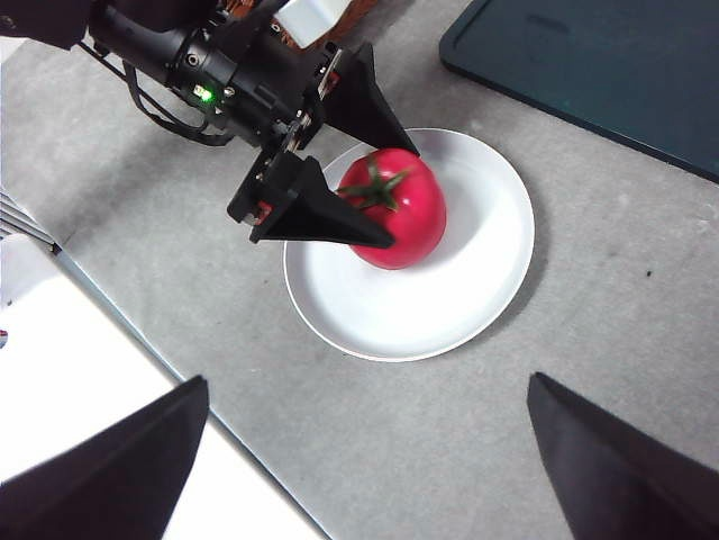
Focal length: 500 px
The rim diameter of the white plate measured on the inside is 6.9 inches.
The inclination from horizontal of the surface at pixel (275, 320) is 0°.
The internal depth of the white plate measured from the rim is 0.6 inches.
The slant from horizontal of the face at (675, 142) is 3°.
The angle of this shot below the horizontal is 60°.
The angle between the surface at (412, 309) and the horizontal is 0°.
